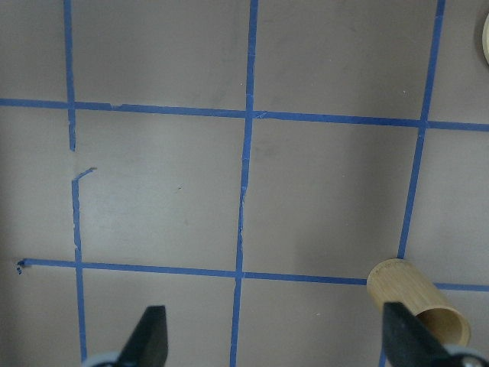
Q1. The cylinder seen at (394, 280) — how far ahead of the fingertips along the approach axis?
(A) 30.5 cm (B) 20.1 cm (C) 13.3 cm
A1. (A) 30.5 cm

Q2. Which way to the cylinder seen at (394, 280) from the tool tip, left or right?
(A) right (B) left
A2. (A) right

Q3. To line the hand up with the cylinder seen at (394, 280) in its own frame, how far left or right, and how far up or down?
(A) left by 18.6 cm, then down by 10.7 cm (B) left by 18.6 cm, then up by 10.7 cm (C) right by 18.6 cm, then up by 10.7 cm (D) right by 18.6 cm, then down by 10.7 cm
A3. (D) right by 18.6 cm, then down by 10.7 cm

